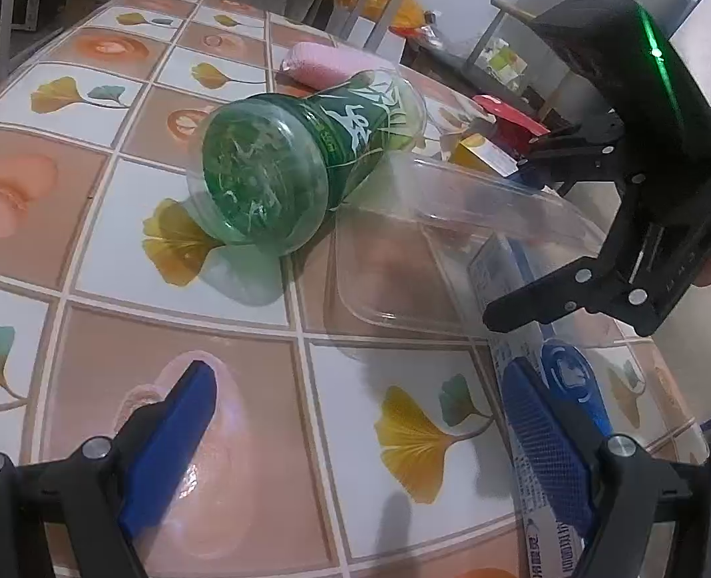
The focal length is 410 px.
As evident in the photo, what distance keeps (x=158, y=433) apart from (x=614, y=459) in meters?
0.100

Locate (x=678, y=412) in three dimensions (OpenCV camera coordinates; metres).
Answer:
(0.295, 0.121, 0.277)

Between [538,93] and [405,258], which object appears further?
[538,93]

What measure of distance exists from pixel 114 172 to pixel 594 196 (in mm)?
1901

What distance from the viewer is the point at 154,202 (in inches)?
6.96

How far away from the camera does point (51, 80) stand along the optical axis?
18.8 centimetres

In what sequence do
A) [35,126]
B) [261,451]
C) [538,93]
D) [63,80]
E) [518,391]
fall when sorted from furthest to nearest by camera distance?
[538,93] > [63,80] > [35,126] > [261,451] > [518,391]

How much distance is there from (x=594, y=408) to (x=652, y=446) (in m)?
0.134

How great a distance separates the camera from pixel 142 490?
7.0 centimetres

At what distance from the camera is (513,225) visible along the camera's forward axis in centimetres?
18.8

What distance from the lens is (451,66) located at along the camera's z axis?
3.667 feet

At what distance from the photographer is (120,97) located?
213 mm

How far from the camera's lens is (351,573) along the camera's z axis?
0.376ft

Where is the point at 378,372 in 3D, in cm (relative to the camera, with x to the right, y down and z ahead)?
(1.0, 3.7, 17.7)

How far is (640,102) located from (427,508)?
19.3 centimetres

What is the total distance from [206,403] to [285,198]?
0.082 m

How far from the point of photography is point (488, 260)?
0.796ft

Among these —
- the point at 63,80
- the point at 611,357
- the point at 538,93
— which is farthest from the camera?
the point at 538,93

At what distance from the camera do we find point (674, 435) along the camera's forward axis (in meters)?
0.252

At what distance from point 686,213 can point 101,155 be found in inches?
11.15

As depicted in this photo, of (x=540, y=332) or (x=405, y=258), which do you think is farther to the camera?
(x=405, y=258)

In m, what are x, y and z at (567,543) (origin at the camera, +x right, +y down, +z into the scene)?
(0.083, 0.103, 0.123)

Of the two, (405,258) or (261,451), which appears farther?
(405,258)
